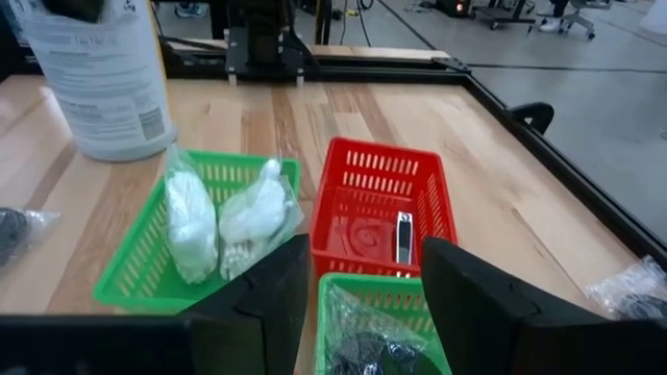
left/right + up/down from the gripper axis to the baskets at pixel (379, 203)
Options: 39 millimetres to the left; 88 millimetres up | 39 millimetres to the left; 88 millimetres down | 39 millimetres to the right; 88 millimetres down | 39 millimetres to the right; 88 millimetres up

39 millimetres to the right; 88 millimetres down

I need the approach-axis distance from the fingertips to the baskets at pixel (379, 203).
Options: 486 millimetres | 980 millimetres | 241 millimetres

241 millimetres

